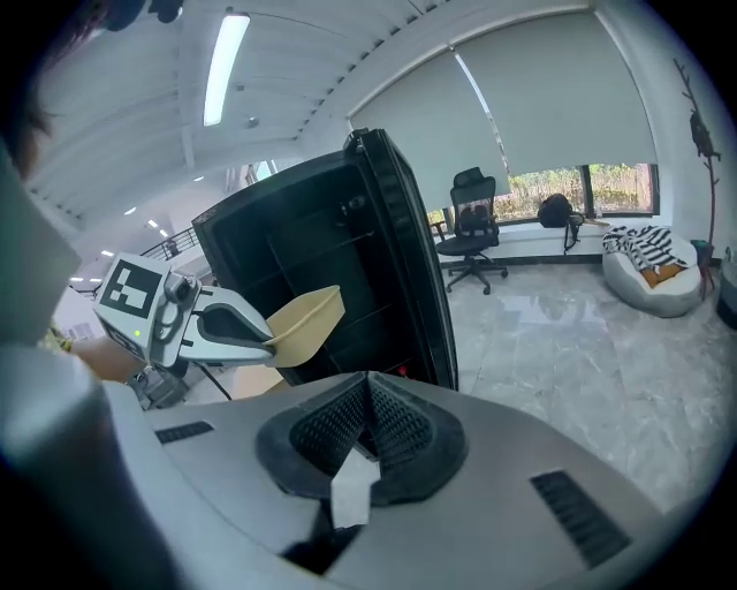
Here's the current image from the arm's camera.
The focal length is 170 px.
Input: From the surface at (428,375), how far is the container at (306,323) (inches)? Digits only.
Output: 16.1
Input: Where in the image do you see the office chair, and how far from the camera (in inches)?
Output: (475,225), 64.7in
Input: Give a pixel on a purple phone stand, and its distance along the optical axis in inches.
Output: Not found
